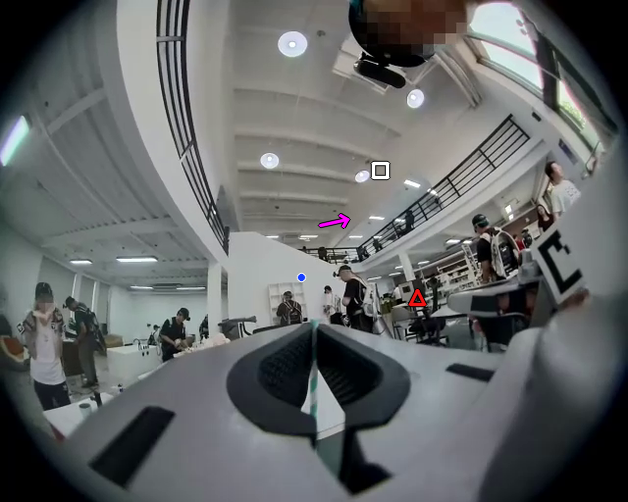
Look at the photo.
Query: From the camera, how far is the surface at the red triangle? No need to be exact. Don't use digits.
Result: two hundred eighty-seven centimetres
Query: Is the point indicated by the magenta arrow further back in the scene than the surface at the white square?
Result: yes
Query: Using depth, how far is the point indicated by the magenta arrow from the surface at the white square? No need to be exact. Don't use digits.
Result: three hundred sixty centimetres
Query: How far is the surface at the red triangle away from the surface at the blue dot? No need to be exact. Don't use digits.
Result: three hundred thirty-one centimetres
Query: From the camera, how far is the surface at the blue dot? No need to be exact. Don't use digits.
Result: four hundred sixty-nine centimetres
